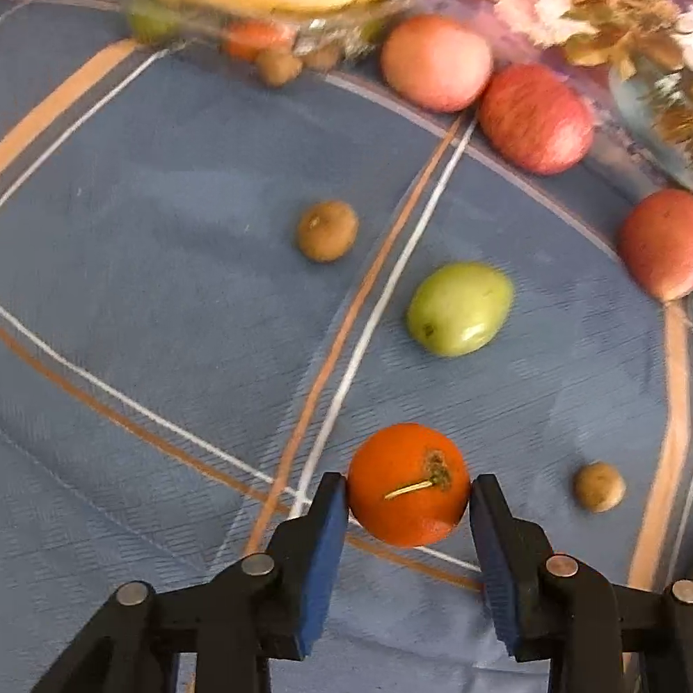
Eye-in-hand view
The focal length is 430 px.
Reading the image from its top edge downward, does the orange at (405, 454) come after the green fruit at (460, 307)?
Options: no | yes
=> yes
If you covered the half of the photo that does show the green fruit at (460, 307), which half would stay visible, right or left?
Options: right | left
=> left
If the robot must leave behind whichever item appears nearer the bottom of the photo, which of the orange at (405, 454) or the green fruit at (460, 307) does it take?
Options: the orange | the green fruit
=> the green fruit
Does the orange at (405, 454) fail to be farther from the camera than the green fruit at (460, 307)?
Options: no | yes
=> yes
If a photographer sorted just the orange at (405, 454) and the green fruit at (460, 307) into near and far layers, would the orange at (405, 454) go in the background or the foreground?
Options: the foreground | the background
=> the foreground
